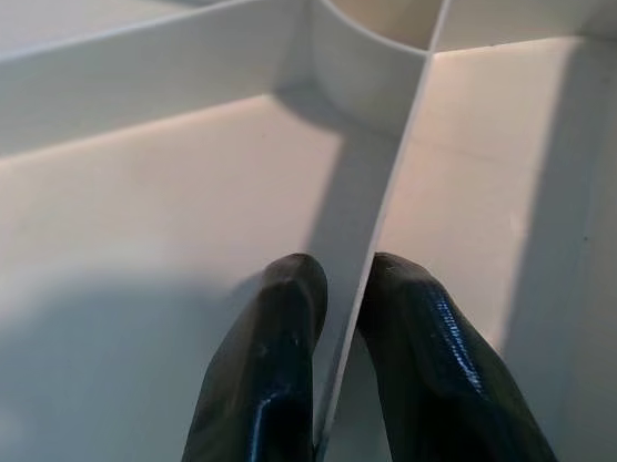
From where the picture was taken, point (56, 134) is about 13.4 cm away.
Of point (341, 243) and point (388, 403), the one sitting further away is point (341, 243).
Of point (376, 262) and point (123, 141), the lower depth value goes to point (376, 262).
